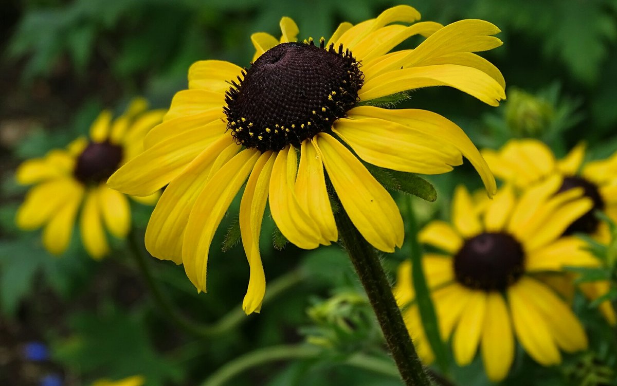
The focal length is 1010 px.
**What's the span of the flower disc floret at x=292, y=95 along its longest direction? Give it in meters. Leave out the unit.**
0.020

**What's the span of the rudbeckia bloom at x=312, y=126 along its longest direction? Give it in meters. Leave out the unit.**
0.057

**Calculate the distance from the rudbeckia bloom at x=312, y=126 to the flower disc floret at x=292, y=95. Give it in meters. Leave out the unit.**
0.006

